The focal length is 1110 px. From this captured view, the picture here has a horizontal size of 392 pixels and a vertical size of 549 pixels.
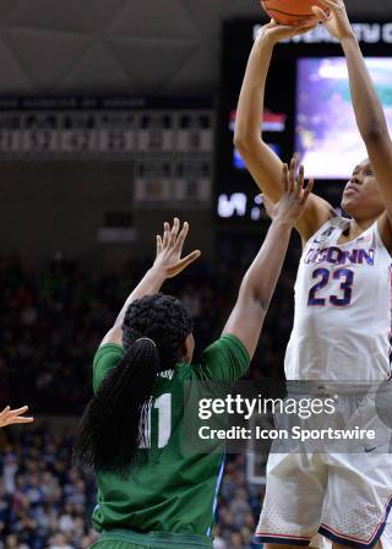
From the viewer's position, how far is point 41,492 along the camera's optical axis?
13019 mm

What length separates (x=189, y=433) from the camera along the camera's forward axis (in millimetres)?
3504

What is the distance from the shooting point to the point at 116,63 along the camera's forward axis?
17416 mm

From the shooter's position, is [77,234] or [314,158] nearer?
[314,158]

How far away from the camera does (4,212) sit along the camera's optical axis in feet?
63.8

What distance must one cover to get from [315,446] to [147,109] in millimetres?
13540

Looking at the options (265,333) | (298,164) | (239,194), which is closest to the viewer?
(298,164)

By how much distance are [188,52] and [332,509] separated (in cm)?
1385

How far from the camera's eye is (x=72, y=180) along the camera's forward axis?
18975mm

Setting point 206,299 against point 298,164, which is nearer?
point 298,164

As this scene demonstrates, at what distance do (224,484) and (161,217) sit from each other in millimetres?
6602

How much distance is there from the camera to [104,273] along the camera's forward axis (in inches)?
734

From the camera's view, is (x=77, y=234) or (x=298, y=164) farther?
(x=77, y=234)

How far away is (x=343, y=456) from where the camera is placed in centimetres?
413

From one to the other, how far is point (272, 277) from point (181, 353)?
1.49 feet

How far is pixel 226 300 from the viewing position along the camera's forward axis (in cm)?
1744

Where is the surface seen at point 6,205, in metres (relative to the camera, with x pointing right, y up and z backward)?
(-3.28, 1.20, -19.42)

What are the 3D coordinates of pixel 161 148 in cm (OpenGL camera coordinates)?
(-54, 193, -1716)

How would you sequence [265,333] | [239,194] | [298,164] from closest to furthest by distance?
[298,164] < [239,194] < [265,333]

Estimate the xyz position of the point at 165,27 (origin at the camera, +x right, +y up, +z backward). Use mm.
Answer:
(-458, 3774, -17124)

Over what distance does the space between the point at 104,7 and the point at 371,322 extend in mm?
13664

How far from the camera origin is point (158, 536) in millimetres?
3330

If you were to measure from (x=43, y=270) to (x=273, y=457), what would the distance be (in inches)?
606
